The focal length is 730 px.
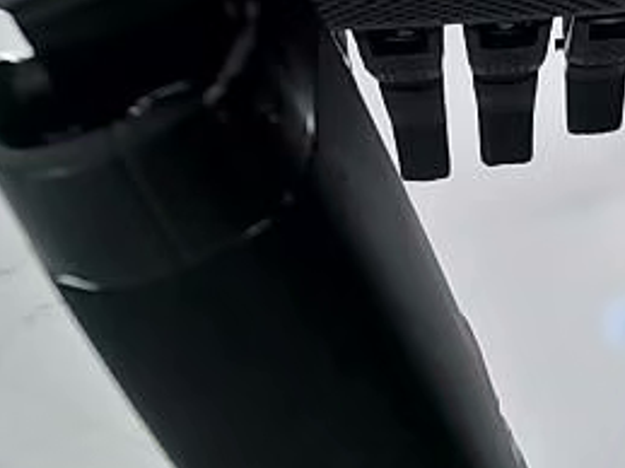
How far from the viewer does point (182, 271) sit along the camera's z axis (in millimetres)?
59

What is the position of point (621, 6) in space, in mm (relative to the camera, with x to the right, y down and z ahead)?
(36, -27, 82)

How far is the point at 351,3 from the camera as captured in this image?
0.077 meters

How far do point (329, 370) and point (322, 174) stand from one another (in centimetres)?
1.8

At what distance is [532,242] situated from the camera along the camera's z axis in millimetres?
593

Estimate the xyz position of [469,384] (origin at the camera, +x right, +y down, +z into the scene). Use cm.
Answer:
(1.6, 1.6, 7.4)

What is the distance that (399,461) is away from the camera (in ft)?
0.230

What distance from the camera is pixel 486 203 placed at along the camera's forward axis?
60.9cm

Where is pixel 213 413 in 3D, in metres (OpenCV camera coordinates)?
(-0.009, 0.016, 0.067)

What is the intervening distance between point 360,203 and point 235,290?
0.013 metres

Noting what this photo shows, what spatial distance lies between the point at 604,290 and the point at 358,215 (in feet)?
1.828

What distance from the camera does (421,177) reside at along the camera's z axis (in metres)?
0.169

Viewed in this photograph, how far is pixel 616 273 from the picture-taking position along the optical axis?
1.845ft

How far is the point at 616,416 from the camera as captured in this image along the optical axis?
561 millimetres

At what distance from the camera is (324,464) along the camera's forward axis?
6.9cm
